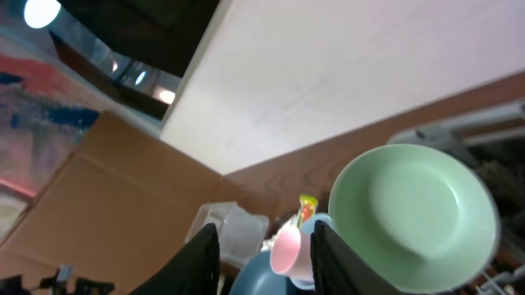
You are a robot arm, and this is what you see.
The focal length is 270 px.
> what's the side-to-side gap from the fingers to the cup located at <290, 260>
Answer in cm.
4.4 to the right
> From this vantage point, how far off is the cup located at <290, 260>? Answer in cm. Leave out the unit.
39.5
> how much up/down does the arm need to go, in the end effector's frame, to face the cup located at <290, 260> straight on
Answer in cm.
24.8 down
